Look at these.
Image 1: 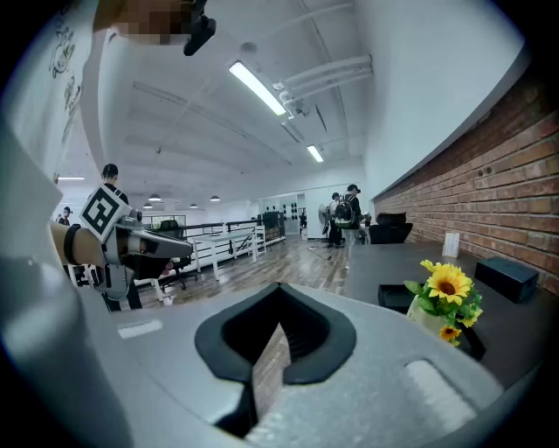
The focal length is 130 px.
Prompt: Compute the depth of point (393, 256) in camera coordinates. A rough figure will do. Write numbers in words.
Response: Two feet.

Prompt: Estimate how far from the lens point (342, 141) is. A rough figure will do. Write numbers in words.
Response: Ten feet.

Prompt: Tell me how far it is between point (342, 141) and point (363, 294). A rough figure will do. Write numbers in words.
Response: Thirteen feet.

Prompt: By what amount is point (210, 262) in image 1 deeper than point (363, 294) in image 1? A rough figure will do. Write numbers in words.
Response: Seven feet.

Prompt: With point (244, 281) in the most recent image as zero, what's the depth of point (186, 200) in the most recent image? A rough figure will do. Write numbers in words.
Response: Nine feet.

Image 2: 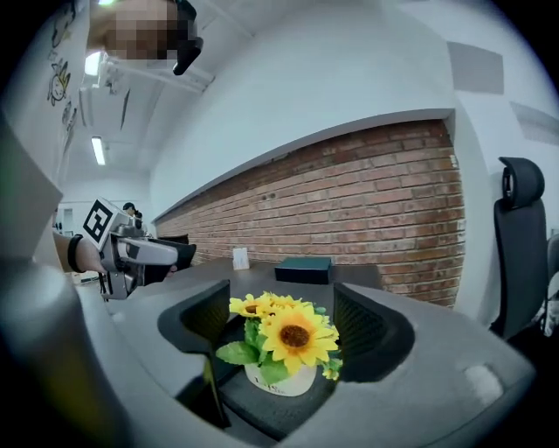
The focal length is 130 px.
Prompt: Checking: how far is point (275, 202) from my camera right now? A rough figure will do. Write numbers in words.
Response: Three feet.

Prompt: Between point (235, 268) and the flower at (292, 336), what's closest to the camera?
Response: The flower at (292, 336).

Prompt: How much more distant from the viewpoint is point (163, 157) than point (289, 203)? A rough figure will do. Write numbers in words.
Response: Three feet.

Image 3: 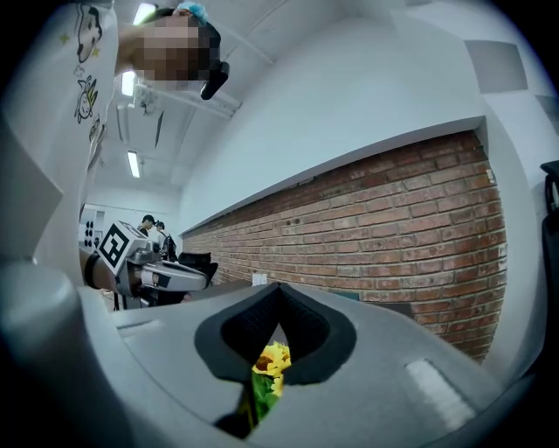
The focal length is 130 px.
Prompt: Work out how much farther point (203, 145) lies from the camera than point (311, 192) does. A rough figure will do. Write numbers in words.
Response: Five feet.

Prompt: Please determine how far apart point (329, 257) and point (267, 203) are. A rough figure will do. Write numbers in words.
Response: Two feet.

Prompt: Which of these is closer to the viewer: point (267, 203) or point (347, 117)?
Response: Point (347, 117).

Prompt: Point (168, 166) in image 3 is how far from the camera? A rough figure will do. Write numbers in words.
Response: Nine feet.

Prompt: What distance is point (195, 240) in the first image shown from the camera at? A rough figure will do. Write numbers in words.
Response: Seven feet.

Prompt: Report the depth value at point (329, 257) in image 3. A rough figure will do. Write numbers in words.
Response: Two feet.

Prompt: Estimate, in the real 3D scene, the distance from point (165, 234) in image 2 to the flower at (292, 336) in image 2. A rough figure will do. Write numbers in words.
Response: Eleven feet.

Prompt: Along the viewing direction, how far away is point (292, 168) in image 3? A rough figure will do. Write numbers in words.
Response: Two feet.

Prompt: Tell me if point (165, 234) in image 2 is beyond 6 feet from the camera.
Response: Yes.

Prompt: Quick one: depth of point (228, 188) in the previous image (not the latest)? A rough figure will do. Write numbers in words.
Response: Three feet.

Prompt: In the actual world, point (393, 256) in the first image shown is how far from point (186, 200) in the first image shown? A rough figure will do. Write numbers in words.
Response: Twenty feet.

